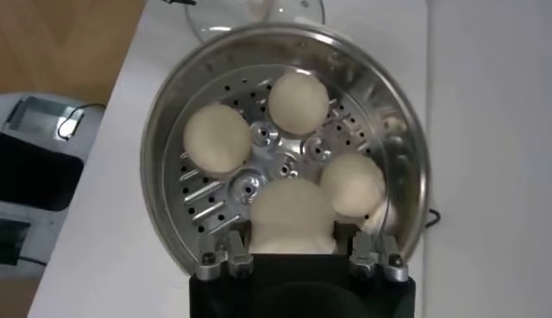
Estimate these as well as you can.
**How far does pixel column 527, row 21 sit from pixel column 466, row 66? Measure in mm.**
249 mm.

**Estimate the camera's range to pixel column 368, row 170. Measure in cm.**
31.2 cm.

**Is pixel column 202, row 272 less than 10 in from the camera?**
Yes.

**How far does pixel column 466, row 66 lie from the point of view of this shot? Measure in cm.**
61.4 cm.

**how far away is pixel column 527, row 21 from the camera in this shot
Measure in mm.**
686 mm.

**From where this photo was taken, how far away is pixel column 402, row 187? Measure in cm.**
32.0 cm.

